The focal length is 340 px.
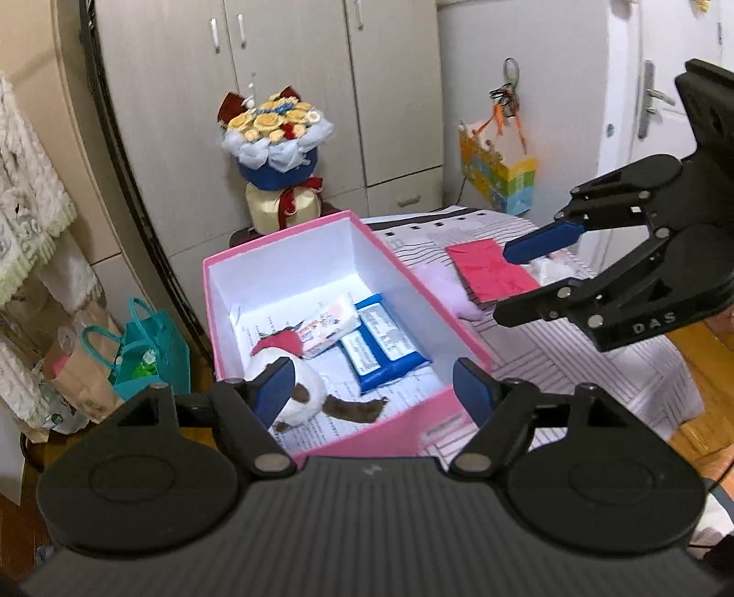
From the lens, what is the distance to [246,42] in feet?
2.354

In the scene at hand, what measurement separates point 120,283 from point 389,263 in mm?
1094

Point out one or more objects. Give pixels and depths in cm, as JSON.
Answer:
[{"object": "striped bed", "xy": [573, 362], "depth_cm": 36.7}, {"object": "pink cloth", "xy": [488, 271], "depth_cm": 47.0}]

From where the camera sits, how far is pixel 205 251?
39.20 inches

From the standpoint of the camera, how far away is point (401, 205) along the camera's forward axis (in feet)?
4.203

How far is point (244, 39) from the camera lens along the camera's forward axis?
0.709 m

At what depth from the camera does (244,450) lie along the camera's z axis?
0.207 feet

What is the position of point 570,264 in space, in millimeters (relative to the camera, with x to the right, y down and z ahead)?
(337, -33, 507)

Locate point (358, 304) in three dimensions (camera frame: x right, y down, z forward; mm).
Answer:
(-14, 25, 437)

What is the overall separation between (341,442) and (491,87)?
1.066 m

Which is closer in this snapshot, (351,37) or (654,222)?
(654,222)

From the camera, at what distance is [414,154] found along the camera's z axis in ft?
3.876

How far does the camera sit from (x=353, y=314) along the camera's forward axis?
0.381 m

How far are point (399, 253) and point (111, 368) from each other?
2.980ft

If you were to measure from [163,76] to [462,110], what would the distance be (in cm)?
96.4

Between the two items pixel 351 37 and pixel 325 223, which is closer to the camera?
pixel 325 223

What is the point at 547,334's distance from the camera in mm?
407

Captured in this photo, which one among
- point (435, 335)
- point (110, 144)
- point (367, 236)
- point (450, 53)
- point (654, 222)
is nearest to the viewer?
point (654, 222)
